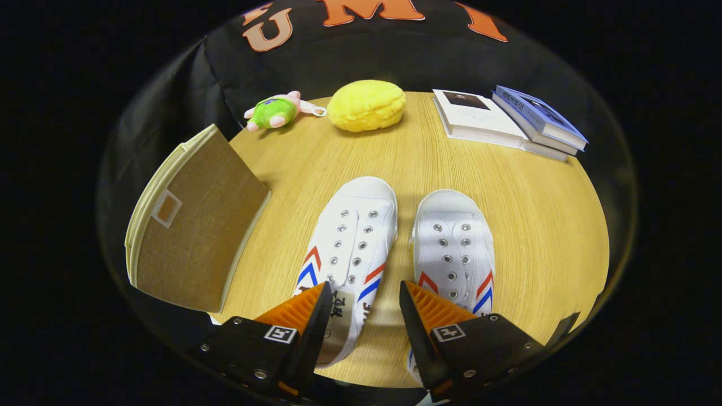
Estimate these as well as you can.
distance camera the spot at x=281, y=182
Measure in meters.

0.325 metres.

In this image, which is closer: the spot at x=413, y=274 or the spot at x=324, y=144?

The spot at x=413, y=274 is the nearer one.

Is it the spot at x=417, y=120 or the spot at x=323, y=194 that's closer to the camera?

Pretty sure it's the spot at x=323, y=194.

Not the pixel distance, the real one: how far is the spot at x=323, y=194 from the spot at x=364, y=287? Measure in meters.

It comes to 0.186 metres.

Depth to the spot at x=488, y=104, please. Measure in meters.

The depth is 0.326 metres.

